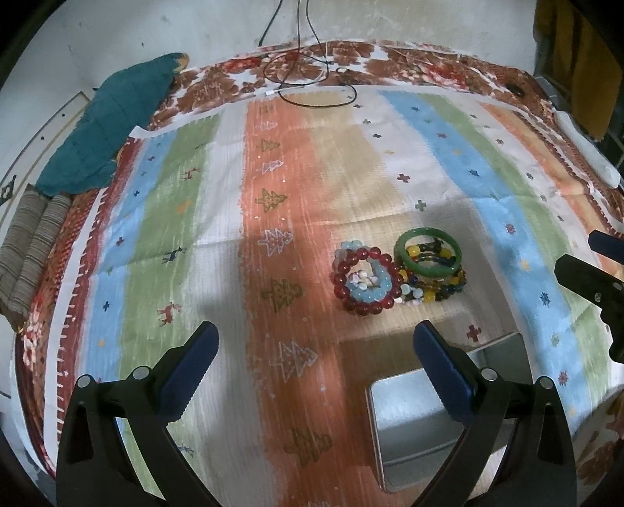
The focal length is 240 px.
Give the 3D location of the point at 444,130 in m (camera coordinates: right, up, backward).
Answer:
(0.263, 0.259, -0.389)

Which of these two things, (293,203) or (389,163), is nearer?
(293,203)

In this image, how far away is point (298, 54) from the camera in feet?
1.907

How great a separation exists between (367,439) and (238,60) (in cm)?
99.6

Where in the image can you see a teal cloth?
[113,125]

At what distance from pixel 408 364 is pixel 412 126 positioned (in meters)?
0.417

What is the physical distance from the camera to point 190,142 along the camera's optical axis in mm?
408

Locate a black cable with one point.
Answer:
(312, 78)

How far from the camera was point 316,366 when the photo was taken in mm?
198

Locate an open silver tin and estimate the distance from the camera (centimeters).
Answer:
(421,425), 16.5 centimeters

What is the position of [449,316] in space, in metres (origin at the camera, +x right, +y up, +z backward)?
(0.139, -0.062, -0.219)

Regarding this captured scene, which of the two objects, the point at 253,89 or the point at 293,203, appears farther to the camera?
the point at 253,89

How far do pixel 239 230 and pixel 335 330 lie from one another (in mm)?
163

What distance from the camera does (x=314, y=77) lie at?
0.527 metres

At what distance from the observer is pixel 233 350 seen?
0.682 ft

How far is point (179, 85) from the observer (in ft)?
1.828

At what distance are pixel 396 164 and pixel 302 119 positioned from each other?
206mm

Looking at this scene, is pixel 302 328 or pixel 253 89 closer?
pixel 302 328

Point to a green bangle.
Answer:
(426, 253)

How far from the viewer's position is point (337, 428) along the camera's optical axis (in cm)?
16.9

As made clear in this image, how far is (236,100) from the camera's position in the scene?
489mm

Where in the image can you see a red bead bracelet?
[365, 281]
